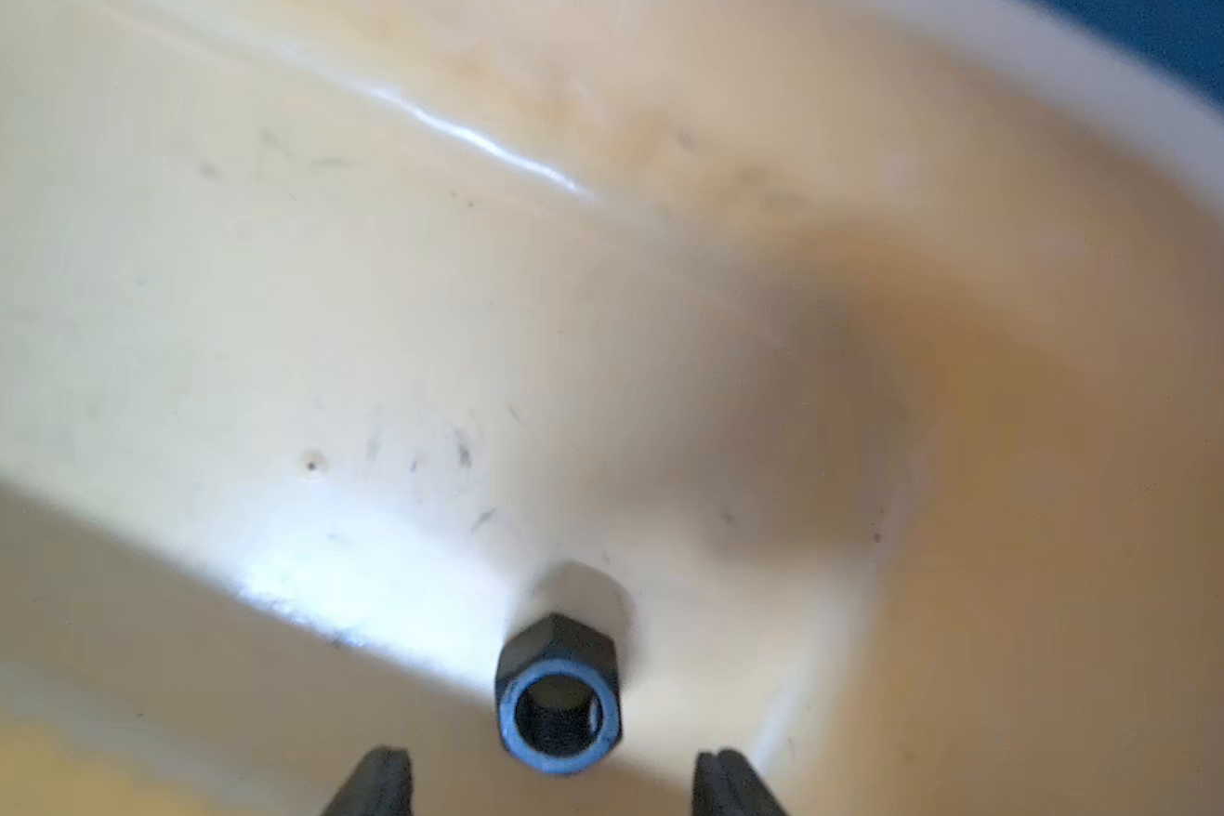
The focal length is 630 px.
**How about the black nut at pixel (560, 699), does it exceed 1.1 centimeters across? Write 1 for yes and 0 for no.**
1

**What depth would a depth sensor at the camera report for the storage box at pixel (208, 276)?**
12.2 centimeters

